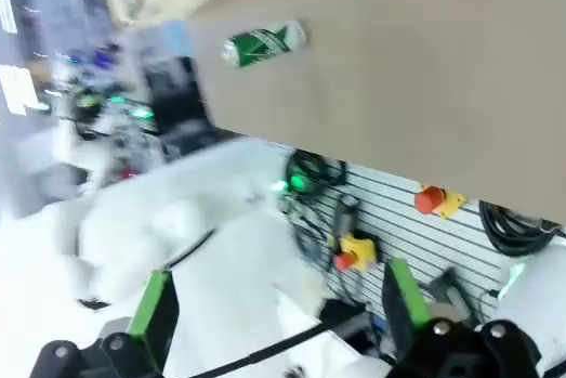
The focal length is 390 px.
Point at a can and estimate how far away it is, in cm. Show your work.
Location: (246, 49)
Opposite edges: (259, 29), (268, 58)
Size in pixels = √((268 − 259)² + (58 − 29)²) = 30 px
Real size ≈ 4.7 cm
Distance from the camera = focal length × real size / size in pixels = 390 × 4.7 / 30 = 61.1 cm
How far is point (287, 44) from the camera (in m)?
0.615
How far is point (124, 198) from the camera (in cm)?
179.2
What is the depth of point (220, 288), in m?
2.163
